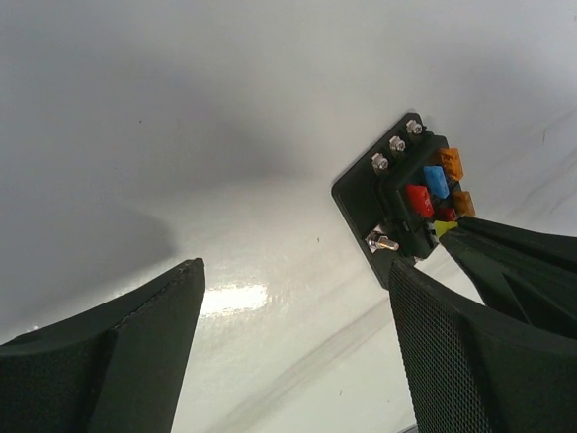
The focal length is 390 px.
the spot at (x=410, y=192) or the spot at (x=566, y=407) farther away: The spot at (x=410, y=192)
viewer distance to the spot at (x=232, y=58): 15.3 cm
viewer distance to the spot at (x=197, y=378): 17.7 cm
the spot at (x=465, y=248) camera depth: 18.5 cm
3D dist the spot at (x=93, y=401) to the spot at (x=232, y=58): 12.6 cm
